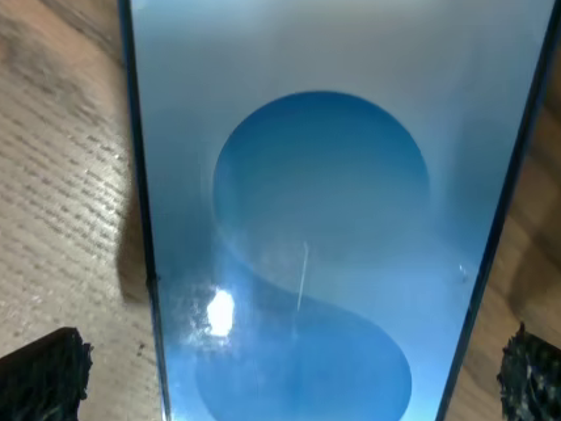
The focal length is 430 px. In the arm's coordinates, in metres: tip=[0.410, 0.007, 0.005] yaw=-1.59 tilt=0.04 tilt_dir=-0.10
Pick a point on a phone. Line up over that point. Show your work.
Phone: pixel (337, 83)
Going straight down, the gripper lands at: (294, 330)
Gap right in the image ≈ 0.008 m
Gap up in the image ≈ 0.058 m
Image right, in the arm's axes = (cos(yaw), sin(yaw)) = (cos(-1.59), sin(-1.59)) = (-0.019, -1.000)
Image up, in the arm's axes = (-sin(yaw), cos(yaw)) = (1.000, -0.019)
Move = gap right × image right + gap up × image up = 0.008 × (-0.019, -1.000) + 0.058 × (1.000, -0.019) = (0.058, -0.009) m
Goal = tip + move = (0.410, 0.007) + (0.058, -0.009) = (0.468, -0.002) m
Length of the move = √(0.058² + (-0.009)²) = 0.059 m
Lined up before the move (within 0.02 m)? 0.059 ≥ 0.02, so no
